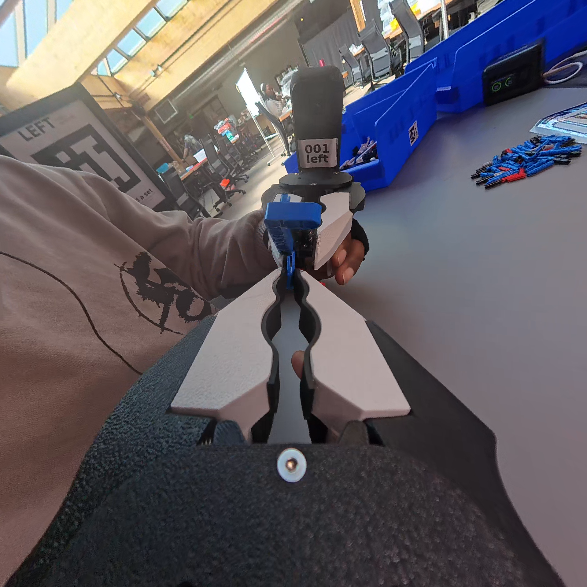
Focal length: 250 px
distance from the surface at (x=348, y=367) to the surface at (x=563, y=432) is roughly fifteen centimetres
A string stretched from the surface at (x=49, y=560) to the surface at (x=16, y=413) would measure nineteen centimetres.
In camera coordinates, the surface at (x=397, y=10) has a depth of two hundred forty-eight centimetres.
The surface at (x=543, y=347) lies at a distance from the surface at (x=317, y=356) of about eighteen centimetres.
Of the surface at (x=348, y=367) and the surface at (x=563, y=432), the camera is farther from the surface at (x=563, y=432).
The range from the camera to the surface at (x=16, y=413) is sixteen centimetres.
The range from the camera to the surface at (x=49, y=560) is four centimetres.
